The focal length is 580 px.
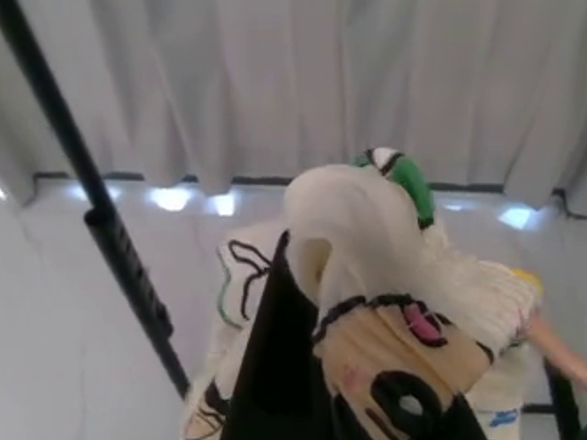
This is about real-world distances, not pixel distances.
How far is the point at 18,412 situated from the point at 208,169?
2.365 feet

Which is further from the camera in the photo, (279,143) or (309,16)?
(279,143)

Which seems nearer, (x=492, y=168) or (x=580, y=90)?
(x=580, y=90)

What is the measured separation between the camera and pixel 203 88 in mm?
1343

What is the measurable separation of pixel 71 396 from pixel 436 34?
110.6 cm

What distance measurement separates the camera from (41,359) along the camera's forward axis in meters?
1.272

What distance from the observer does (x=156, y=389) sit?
48.12 inches

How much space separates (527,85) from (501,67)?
0.263 ft

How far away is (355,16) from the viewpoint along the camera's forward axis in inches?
46.28

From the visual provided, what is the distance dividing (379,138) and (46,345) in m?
0.922

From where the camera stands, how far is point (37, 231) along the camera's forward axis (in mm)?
1500

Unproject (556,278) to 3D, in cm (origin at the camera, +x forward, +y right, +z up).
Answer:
(136.0, 62.1, -14.1)

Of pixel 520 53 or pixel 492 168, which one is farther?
pixel 492 168

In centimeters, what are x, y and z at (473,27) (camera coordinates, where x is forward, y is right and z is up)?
(120.5, 37.0, 39.7)

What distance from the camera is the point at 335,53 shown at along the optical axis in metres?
1.255

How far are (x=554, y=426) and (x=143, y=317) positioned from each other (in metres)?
0.887

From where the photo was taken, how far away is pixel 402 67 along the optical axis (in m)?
1.279

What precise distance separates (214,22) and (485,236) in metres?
0.827

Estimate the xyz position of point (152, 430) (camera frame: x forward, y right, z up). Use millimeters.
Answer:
(1167, -296, -443)

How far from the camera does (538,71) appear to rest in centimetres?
127.8

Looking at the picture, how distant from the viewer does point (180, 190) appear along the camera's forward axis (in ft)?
5.121
